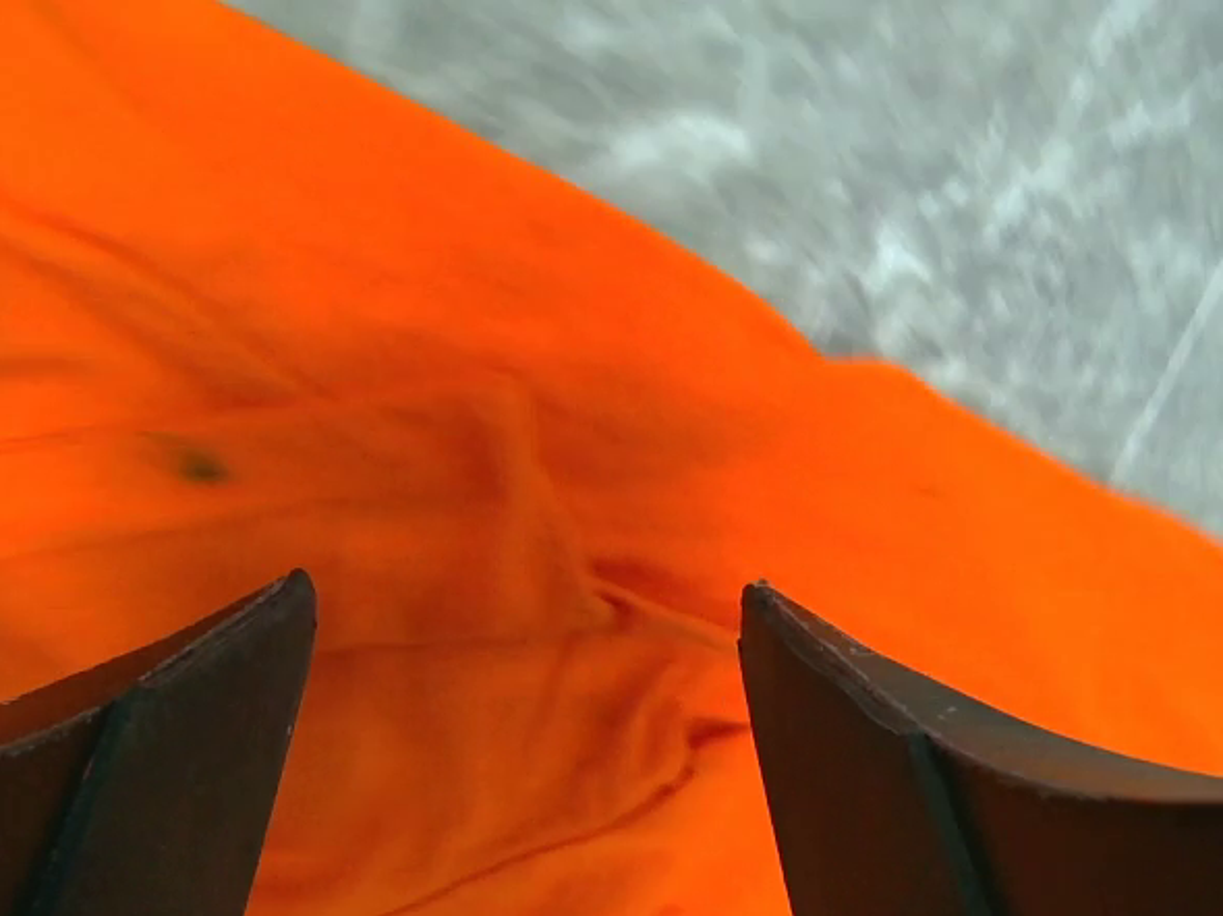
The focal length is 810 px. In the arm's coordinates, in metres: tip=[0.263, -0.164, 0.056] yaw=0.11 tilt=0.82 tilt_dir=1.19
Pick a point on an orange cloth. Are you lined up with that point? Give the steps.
Orange cloth: pixel (243, 322)
Where the gripper would land, going straight down: (454, 551)
Gap right in the image: about -0.043 m
Gap up in the image: about 0.050 m
Image right, in the arm's axes = (cos(yaw), sin(yaw)) = (cos(0.11), sin(0.11)) = (0.994, 0.110)
Image up, in the arm's axes = (-sin(yaw), cos(yaw)) = (-0.110, 0.994)
Move = gap right * image right + gap up * image up = -0.043 * (0.994, 0.110) + 0.050 * (-0.110, 0.994) = (-0.048, 0.045) m
Target = tip + move = (0.263, -0.164) + (-0.048, 0.045) = (0.215, -0.119) m
Length of the move = sqrt((-0.048)^2 + 0.045^2) = 0.066 m
Lined up (within 0.02 m)? 0.066 >= 0.02, so no
